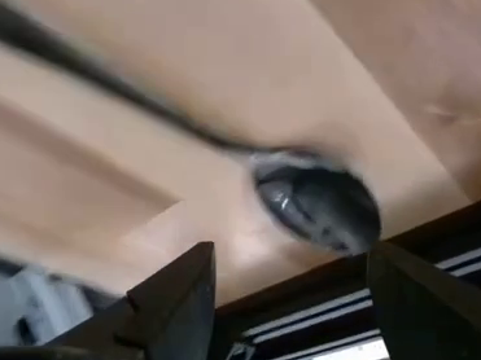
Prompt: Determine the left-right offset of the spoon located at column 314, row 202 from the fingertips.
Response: Right: 1.4cm.

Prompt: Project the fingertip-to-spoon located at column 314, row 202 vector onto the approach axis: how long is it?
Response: 6.6cm.

